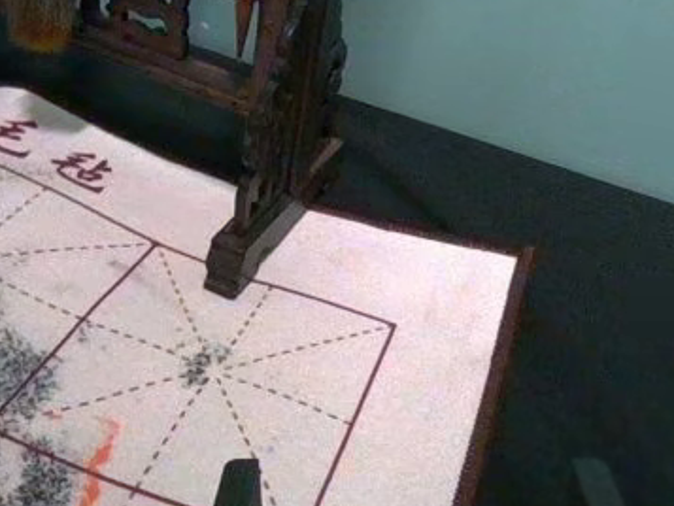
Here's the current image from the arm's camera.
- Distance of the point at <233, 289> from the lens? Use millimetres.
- 281 millimetres or so.
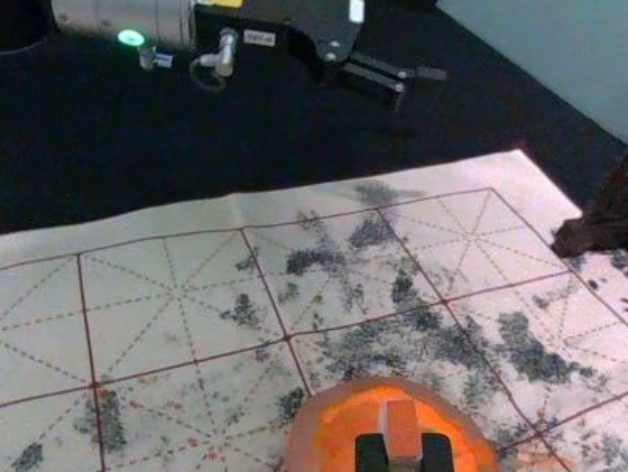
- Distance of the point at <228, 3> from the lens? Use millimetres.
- 358 millimetres or so.
